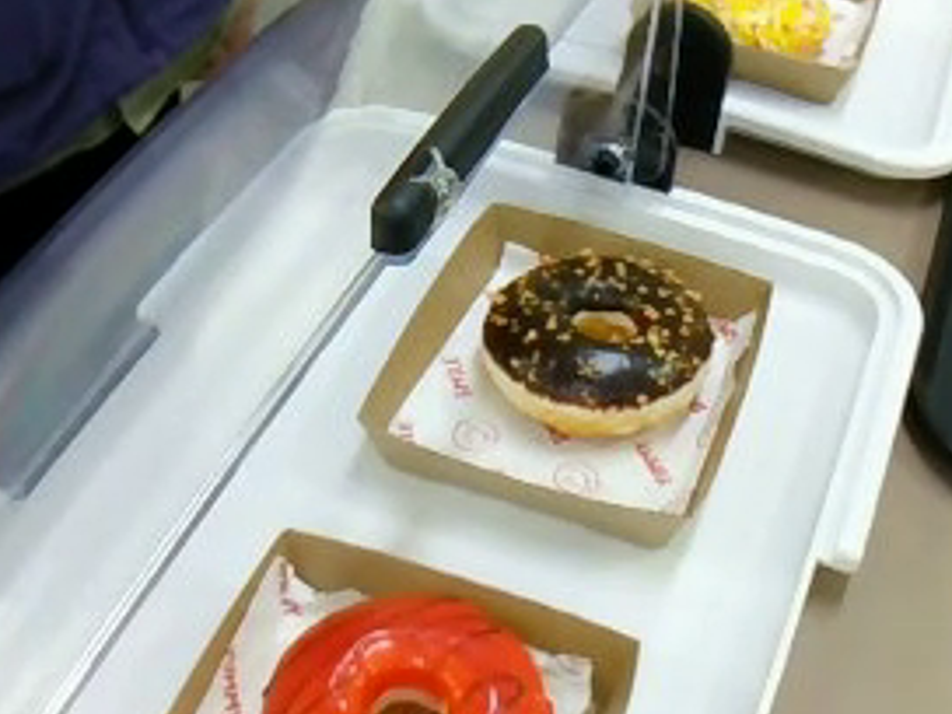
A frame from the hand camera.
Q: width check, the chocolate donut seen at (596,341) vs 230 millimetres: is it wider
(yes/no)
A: No.
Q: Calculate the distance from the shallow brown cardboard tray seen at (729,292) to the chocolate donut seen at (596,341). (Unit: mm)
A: 75
